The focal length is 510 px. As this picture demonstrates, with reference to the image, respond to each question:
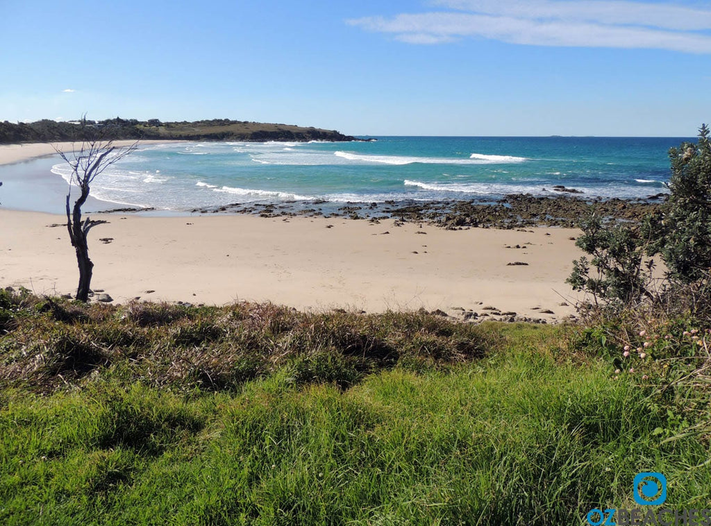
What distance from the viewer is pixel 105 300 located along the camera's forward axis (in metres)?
8.92

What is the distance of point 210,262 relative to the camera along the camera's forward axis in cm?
1295

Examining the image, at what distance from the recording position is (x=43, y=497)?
270cm

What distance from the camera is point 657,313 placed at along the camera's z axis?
14.7 feet

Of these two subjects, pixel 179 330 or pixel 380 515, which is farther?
pixel 179 330

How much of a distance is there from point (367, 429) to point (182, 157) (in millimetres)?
56928

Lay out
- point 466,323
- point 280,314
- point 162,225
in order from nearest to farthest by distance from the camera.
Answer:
point 280,314
point 466,323
point 162,225

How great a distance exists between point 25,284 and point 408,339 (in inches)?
327

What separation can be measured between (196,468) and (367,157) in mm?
60088

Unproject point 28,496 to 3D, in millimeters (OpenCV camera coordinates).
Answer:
(-1725, 1231, 2697)

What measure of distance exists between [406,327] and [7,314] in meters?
4.39

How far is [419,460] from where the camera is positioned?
286 centimetres

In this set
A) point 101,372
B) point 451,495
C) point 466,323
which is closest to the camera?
point 451,495

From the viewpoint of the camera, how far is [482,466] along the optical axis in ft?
8.87

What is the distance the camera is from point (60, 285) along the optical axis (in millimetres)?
10188

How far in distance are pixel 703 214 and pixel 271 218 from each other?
17.1m

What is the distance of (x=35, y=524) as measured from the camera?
2516mm

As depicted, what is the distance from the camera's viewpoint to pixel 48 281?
10.5 meters

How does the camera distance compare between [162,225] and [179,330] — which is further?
[162,225]

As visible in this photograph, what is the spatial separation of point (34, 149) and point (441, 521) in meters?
64.3

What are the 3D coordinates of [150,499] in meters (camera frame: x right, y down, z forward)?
(-1.09, 1.25, 2.71)

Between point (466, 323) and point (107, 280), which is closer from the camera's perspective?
point (466, 323)

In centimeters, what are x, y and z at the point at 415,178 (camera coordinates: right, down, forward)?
(438, -615, 3734)
